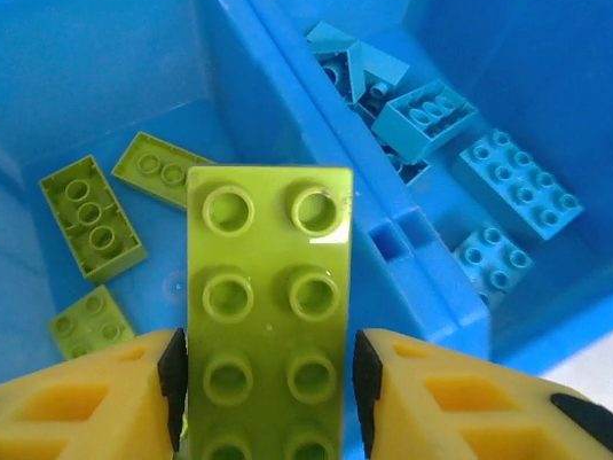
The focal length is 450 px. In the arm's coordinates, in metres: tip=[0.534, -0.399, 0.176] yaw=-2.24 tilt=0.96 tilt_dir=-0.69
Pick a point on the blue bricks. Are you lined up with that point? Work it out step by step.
Blue bricks: at (519, 185)
Where the gripper would land if it went straight down: (269, 351)
Offset right in the image: about 0.142 m
Offset up in the image: about 0.103 m
Image right, in the arm's axes = (cos(yaw), sin(yaw)) = (cos(-2.24), sin(-2.24)) = (-0.620, -0.784)
Image up, in the arm's axes = (-sin(yaw), cos(yaw)) = (0.784, -0.620)
Move = offset right * image right + offset up * image up = 0.142 * (-0.620, -0.784) + 0.103 * (0.784, -0.620) = (-0.007, -0.175) m
Goal = tip + move = (0.534, -0.399) + (-0.007, -0.175) = (0.527, -0.574) m
Distance to move = sqrt((-0.007)^2 + (-0.175)^2) = 0.175 m
Lined up (within 0.02 m)? 0.175 >= 0.02, so no
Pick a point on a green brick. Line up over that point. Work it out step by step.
Green brick: at (269, 299)
Where the gripper would land if it went straight down: (269, 351)
Offset right in the image: about 0.000 m
Offset up in the image: about 0.009 m
Image right, in the arm's axes = (cos(yaw), sin(yaw)) = (cos(-2.24), sin(-2.24)) = (-0.620, -0.784)
Image up, in the arm's axes = (-sin(yaw), cos(yaw)) = (0.784, -0.620)
Move = offset right * image right + offset up * image up = 0.000 * (-0.620, -0.784) + 0.009 * (0.784, -0.620) = (0.007, -0.006) m
Goal = tip + move = (0.534, -0.399) + (0.007, -0.006) = (0.541, -0.405) m
Distance to move = sqrt(0.007^2 + (-0.006)^2) = 0.009 m
Lined up to begin with (within 0.02 m)? 0.009 < 0.02, so yes
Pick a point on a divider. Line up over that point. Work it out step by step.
Divider: at (284, 126)
Where the gripper would land if it went straight down: (269, 351)
Offset right in the image: about 0.008 m
Offset up in the image: about 0.087 m
Image right, in the arm's axes = (cos(yaw), sin(yaw)) = (cos(-2.24), sin(-2.24)) = (-0.620, -0.784)
Image up, in the arm's axes = (-sin(yaw), cos(yaw)) = (0.784, -0.620)
Move = offset right * image right + offset up * image up = 0.008 * (-0.620, -0.784) + 0.087 * (0.784, -0.620) = (0.063, -0.060) m
Goal = tip + move = (0.534, -0.399) + (0.063, -0.060) = (0.597, -0.459) m
Distance to move = sqrt(0.063^2 + (-0.060)^2) = 0.087 m
Lined up to begin with (within 0.02 m)? 0.087 >= 0.02, so no
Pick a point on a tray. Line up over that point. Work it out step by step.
Tray: at (32, 25)
Where the gripper would land if it went straight down: (269, 351)
Offset right in the image: about -0.102 m
Offset up in the image: about 0.145 m
Image right, in the arm's axes = (cos(yaw), sin(yaw)) = (cos(-2.24), sin(-2.24)) = (-0.620, -0.784)
Image up, in the arm's axes = (-sin(yaw), cos(yaw)) = (0.784, -0.620)
Move = offset right * image right + offset up * image up = -0.102 * (-0.620, -0.784) + 0.145 * (0.784, -0.620) = (0.177, -0.010) m
Goal = tip + move = (0.534, -0.399) + (0.177, -0.010) = (0.711, -0.409) m
Distance to move = sqrt(0.177^2 + (-0.010)^2) = 0.177 m
Lined up to begin with (within 0.02 m)? 0.177 >= 0.02, so no
